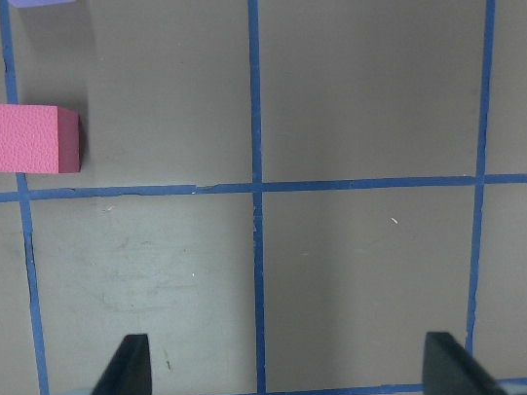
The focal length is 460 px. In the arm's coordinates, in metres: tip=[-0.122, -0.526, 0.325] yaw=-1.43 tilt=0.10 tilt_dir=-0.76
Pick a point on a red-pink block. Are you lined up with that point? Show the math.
Red-pink block: at (34, 138)
Spot straight below the gripper: (248, 224)
Gap right in the image ≈ -0.188 m
Gap up in the image ≈ 0.088 m
Image right, in the arm's axes = (cos(yaw), sin(yaw)) = (cos(-1.43), sin(-1.43)) = (0.140, -0.990)
Image up, in the arm's axes = (-sin(yaw), cos(yaw)) = (0.990, 0.140)
Move = gap right × image right + gap up × image up = -0.188 × (0.140, -0.990) + 0.088 × (0.990, 0.140) = (0.061, 0.198) m
Target = tip + move = (-0.122, -0.526) + (0.061, 0.198) = (-0.061, -0.328) m
Length of the move = √(0.061² + 0.198²) = 0.207 m
Lined up (within 0.02 m)? 0.207 ≥ 0.02, so no
